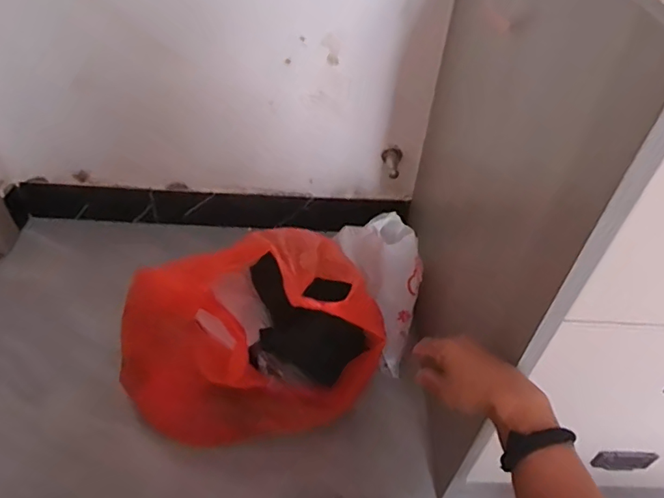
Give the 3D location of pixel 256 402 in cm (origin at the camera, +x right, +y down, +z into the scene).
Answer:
(-11.5, 23.4, 78.1)

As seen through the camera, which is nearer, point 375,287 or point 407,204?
point 375,287

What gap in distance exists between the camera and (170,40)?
1117mm

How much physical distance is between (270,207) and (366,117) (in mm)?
327

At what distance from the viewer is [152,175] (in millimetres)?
1291

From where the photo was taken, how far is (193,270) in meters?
0.756

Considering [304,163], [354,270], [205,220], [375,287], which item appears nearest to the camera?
[354,270]

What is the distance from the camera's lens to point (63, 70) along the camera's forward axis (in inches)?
42.71

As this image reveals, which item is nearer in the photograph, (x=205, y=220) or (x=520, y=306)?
(x=520, y=306)

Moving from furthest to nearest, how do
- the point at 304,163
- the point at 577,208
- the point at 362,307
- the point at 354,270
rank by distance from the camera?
the point at 304,163, the point at 354,270, the point at 362,307, the point at 577,208

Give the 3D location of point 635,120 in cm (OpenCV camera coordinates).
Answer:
(19.4, -8.2, 32.9)

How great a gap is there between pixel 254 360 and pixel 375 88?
0.527 meters

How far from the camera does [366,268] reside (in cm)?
84.1

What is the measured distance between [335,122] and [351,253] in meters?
0.284

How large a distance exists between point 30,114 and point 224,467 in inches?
33.02

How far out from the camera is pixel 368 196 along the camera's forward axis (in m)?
1.119

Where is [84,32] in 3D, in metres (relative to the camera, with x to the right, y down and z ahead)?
(-0.510, -0.444, 1.053)

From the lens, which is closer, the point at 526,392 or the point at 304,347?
the point at 526,392

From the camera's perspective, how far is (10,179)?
107.7 centimetres

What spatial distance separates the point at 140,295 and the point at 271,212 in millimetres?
473

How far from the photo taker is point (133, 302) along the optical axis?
77.4 cm

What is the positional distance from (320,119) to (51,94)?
59.2 cm

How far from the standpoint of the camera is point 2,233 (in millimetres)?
1077
